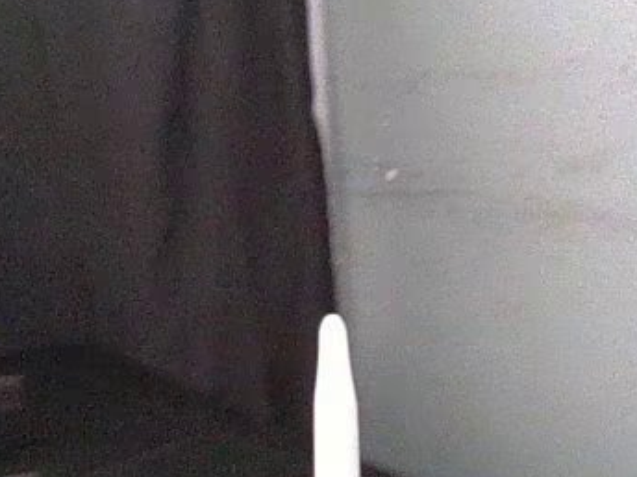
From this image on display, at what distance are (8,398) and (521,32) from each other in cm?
58.4

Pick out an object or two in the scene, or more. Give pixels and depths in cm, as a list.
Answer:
- spoon handle (336, 468): 14.9 cm

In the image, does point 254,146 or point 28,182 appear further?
point 254,146

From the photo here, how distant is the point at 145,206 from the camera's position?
2.915 feet

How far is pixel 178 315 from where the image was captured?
0.93m

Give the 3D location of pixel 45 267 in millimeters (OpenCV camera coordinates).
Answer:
(-325, 34, 855)

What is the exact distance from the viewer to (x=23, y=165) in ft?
2.69

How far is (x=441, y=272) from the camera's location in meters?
0.85

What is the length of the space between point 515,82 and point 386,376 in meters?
0.40

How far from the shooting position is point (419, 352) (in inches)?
35.28

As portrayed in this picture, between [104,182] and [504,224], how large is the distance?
46.4cm

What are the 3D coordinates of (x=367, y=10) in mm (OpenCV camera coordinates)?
(58, -272, 864)

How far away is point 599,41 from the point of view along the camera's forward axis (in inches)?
27.00

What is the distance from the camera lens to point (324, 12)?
91.1 centimetres

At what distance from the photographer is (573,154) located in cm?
72.1

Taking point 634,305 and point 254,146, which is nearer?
point 634,305

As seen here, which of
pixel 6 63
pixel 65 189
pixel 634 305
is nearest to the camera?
pixel 634 305

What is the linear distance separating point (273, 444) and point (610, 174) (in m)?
0.40
